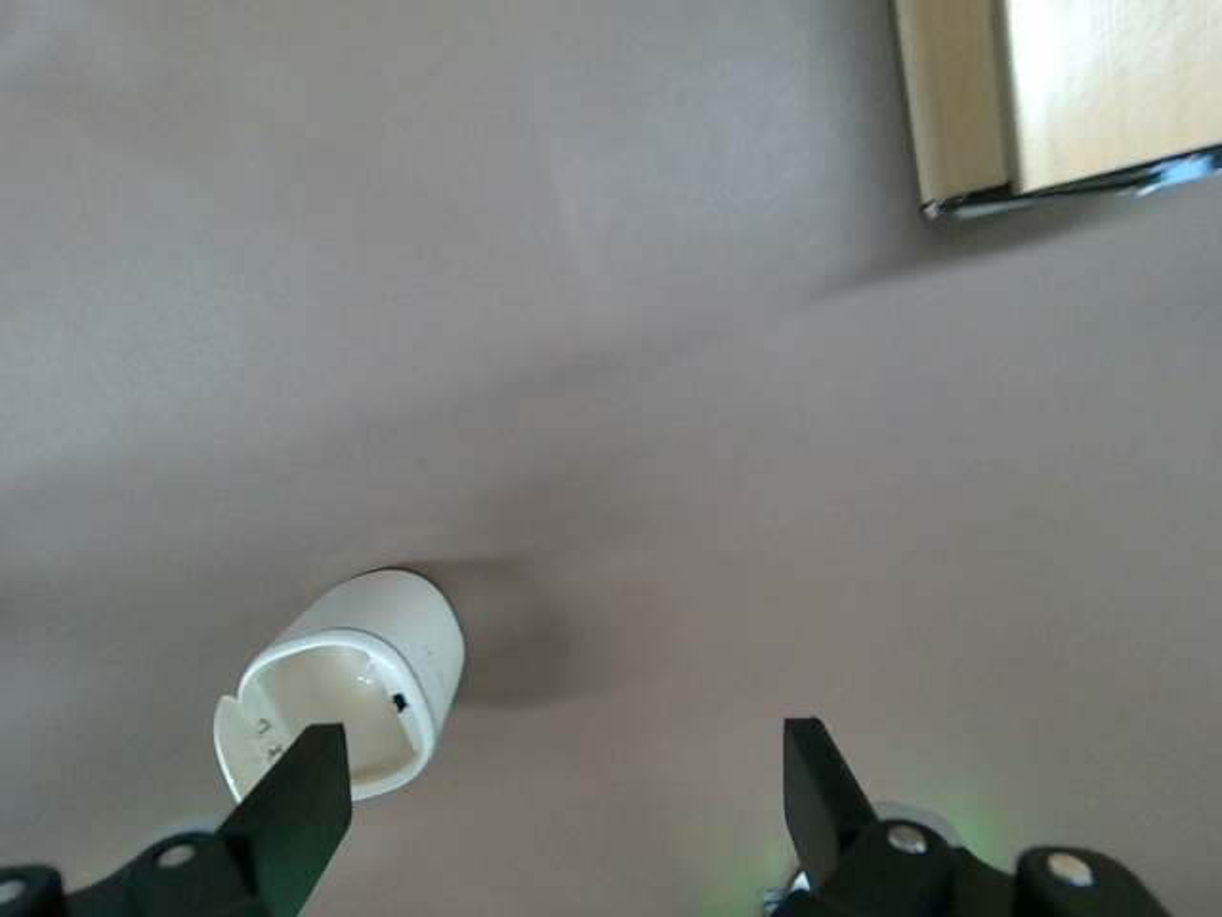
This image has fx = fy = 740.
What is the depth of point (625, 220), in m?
0.541
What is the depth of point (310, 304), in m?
0.567
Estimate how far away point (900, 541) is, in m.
0.604
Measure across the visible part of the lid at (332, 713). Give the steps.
Physical size: about 13.5 cm
Endpoints: (216, 715), (428, 712)
Size in pixels = sqrt((428 - 216)^2 + (715 - 712)^2) = 212 px
